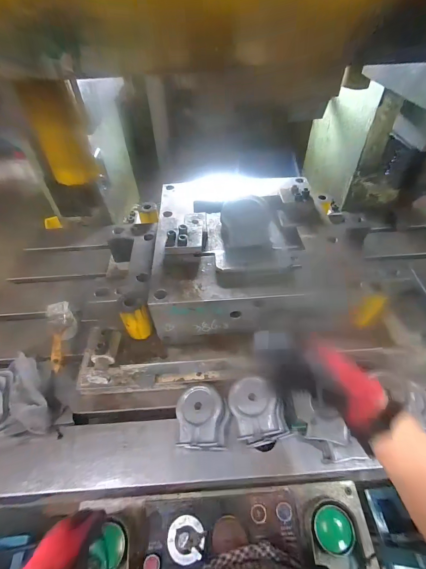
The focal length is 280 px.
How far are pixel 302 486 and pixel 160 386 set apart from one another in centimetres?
35.3

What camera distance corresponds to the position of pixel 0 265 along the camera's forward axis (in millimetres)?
1853

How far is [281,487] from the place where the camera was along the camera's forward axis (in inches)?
21.91

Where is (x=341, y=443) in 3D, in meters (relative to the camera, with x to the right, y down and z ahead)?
(0.242, 0.300, 0.526)

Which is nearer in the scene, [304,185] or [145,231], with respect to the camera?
[304,185]

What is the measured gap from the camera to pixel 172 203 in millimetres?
667

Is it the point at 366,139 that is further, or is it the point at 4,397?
the point at 366,139

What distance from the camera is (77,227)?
96.7cm

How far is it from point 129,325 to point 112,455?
0.273 metres

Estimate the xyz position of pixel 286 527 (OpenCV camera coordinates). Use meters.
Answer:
(0.138, 0.453, 0.520)

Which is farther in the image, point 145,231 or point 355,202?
point 355,202

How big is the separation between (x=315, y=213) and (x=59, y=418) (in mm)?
701

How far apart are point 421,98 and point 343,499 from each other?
69.5 cm

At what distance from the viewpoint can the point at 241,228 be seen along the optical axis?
0.553 meters

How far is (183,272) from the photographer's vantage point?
51.7 centimetres

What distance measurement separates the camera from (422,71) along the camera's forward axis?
38.2 cm

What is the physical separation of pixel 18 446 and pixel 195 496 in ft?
1.191

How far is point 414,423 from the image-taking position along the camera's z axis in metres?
0.320

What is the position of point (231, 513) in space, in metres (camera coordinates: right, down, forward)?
(0.036, 0.441, 0.536)

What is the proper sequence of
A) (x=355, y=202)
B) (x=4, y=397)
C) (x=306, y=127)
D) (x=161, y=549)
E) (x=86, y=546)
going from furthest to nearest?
(x=306, y=127), (x=355, y=202), (x=4, y=397), (x=161, y=549), (x=86, y=546)

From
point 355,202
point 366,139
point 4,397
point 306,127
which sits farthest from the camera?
point 306,127

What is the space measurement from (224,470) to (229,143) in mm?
1405

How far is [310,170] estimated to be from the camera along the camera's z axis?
4.473 ft
